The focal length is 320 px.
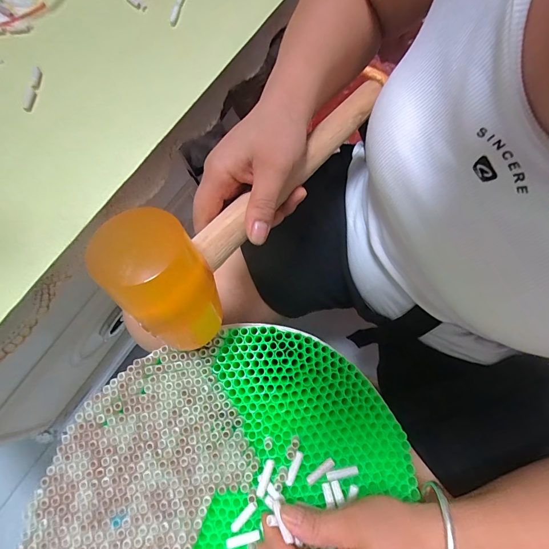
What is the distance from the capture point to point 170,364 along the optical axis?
0.298 meters

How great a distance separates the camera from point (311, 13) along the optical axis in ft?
0.958

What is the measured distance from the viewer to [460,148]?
21.9cm

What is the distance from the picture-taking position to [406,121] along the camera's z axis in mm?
256

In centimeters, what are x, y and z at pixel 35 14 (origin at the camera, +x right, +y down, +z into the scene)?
(-33.5, -36.4, 45.2)

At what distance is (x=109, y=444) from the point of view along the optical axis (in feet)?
0.936

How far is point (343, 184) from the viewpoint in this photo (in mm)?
423

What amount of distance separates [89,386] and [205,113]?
583 millimetres

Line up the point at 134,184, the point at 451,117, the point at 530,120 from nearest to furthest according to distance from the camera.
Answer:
the point at 530,120, the point at 451,117, the point at 134,184

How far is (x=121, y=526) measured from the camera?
0.269m

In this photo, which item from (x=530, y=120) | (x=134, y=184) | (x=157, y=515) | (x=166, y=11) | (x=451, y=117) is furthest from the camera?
(x=166, y=11)

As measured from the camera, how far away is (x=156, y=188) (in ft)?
1.478

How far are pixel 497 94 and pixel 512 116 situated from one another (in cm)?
1.7

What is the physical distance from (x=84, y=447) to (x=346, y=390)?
0.240 m

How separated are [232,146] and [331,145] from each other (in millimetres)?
105

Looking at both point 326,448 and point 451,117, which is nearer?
point 451,117

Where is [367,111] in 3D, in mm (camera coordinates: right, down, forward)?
(91, -159, 315)

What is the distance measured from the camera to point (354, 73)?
1.106 feet

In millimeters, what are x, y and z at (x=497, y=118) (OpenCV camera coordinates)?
(138, -96, 199)

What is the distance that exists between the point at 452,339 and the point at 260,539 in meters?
0.271

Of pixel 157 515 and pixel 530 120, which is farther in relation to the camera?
pixel 157 515

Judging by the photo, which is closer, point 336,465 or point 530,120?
point 530,120

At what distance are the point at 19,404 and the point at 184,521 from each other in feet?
1.428
